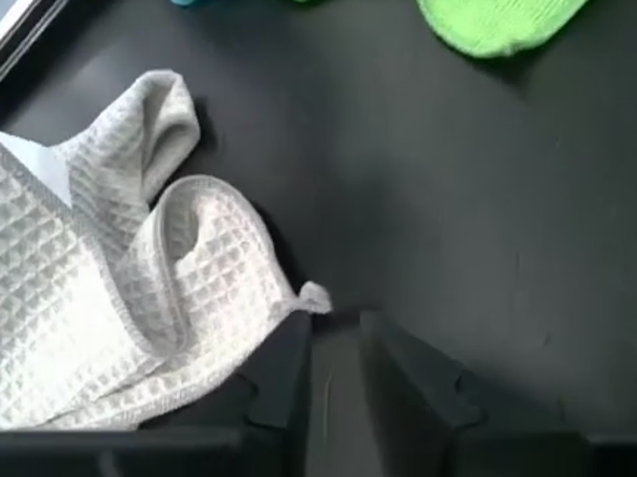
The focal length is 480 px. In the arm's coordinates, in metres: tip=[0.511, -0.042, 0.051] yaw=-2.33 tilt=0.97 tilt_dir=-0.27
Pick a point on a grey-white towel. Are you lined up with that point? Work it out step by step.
Grey-white towel: pixel (39, 321)
Going straight down, the gripper lands at: (414, 371)
Error right in the picture ~ -0.122 m
Error up in the picture ~ 0.024 m
Picture right, in the arm's axes = (cos(yaw), sin(yaw)) = (cos(-2.33), sin(-2.33)) = (-0.688, -0.725)
Picture up, in the arm's axes = (-sin(yaw), cos(yaw)) = (0.725, -0.688)
Move = error right * picture right + error up * picture up = -0.122 * (-0.688, -0.725) + 0.024 * (0.725, -0.688) = (0.101, 0.072) m
Goal = tip + move = (0.511, -0.042) + (0.101, 0.072) = (0.612, 0.030) m
Length of the move = sqrt(0.101**2 + 0.072**2) = 0.124 m
Lined up (within 0.02 m)? 0.124 >= 0.02, so no
